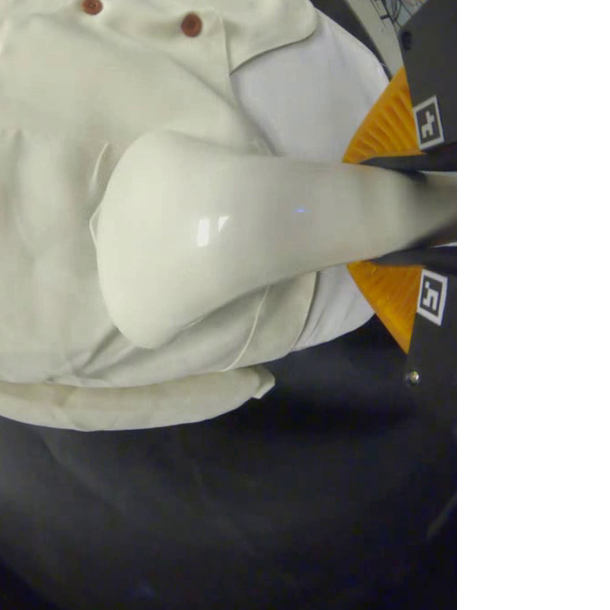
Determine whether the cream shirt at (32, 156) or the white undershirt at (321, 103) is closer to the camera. the cream shirt
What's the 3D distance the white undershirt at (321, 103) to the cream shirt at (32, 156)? roughly 23.1 cm
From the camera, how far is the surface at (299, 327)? roughly 21.6 cm
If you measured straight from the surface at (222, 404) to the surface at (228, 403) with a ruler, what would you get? roughly 0.6 cm
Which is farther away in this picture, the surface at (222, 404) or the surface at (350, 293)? the surface at (350, 293)
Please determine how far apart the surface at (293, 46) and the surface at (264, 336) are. roughly 22.0 cm
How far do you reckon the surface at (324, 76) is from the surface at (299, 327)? roughly 20.6 cm
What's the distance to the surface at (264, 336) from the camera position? roughly 19.6 cm
